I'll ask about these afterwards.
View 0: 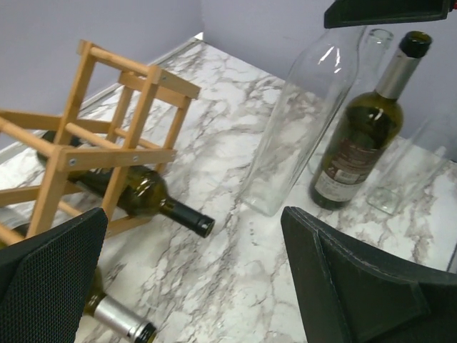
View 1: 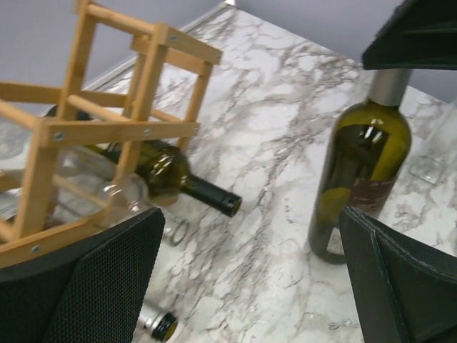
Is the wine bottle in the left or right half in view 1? Right.
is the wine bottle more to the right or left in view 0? Left.
